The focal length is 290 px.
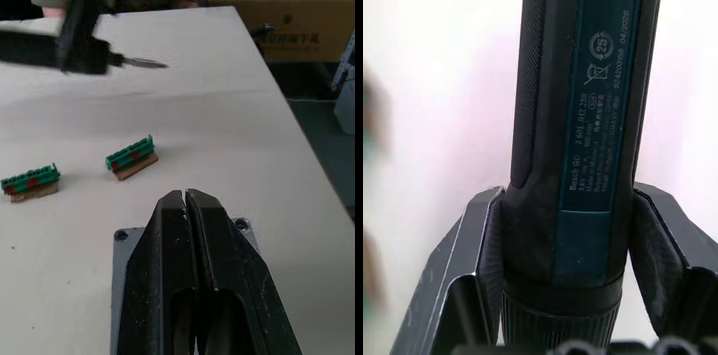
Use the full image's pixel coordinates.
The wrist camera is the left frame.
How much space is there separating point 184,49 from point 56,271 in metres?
0.34

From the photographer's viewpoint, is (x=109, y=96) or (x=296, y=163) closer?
(x=296, y=163)

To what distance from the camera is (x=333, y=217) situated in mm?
234

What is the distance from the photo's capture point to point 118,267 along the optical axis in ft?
0.48

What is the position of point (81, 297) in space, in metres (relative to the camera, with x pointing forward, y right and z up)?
(0.190, -0.064, -0.081)

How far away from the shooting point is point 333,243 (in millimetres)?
220

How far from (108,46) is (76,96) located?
0.11 meters

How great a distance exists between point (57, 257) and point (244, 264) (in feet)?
0.60

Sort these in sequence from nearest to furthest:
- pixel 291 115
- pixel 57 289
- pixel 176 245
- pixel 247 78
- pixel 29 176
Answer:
1. pixel 176 245
2. pixel 57 289
3. pixel 29 176
4. pixel 291 115
5. pixel 247 78

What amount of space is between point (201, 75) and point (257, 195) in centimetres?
19.2

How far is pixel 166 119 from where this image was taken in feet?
1.02

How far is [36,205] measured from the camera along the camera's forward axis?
24.0 centimetres

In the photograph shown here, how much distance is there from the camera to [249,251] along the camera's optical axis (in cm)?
6.9

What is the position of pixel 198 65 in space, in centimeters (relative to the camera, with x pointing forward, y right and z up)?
(38.3, 2.7, 14.6)

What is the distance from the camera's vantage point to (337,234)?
0.22 m

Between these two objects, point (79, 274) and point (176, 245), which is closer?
point (176, 245)

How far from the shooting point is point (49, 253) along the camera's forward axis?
21.2 cm
